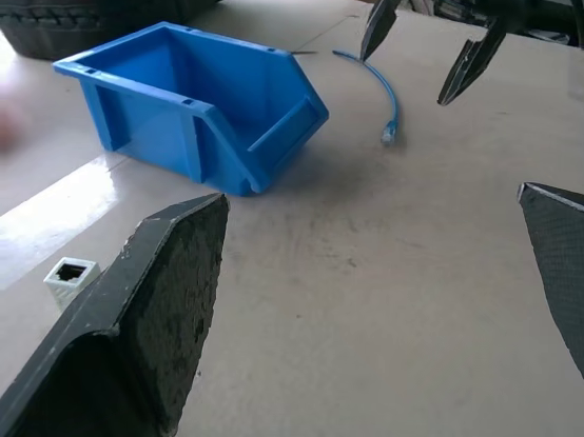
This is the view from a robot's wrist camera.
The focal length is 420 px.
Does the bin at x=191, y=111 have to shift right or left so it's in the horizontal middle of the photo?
right
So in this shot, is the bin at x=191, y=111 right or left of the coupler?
right
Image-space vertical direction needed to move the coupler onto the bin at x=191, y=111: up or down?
up
